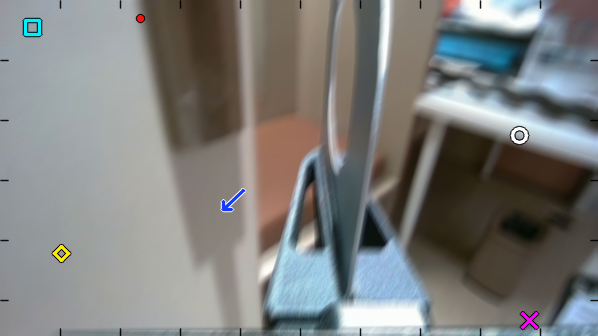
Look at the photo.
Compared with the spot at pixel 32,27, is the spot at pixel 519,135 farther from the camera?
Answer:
yes
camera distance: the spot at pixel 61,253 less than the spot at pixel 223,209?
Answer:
yes
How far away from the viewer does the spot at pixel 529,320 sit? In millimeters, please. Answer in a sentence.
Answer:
The camera sees the spot at pixel 529,320 at a depth of 1043 millimetres.
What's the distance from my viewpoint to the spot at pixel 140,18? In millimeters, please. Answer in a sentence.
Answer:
The spot at pixel 140,18 is at a depth of 218 millimetres.
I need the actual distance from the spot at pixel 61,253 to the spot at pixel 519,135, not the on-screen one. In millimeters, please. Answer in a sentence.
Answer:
The segment joining the spot at pixel 61,253 and the spot at pixel 519,135 has a length of 848 millimetres.
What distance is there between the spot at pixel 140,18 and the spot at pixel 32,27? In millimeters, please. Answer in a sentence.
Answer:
Measured point to point, the spot at pixel 140,18 and the spot at pixel 32,27 are 63 millimetres apart.
